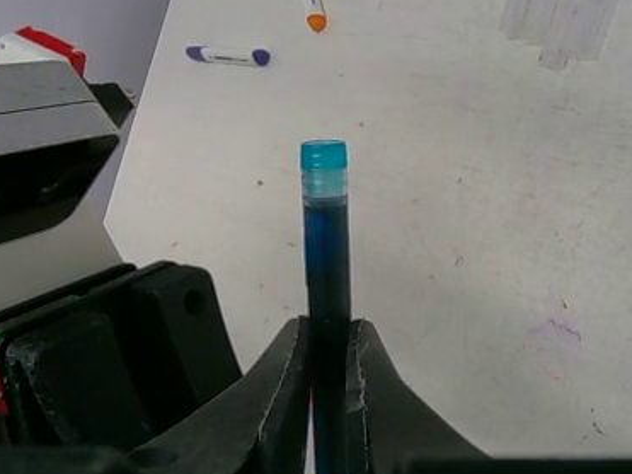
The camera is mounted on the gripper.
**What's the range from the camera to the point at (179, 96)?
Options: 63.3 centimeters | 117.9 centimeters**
63.3 centimeters

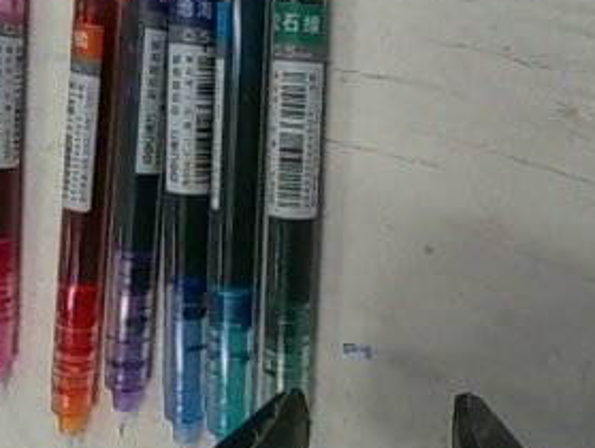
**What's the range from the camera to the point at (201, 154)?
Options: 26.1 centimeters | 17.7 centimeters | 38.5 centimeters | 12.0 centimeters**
17.7 centimeters

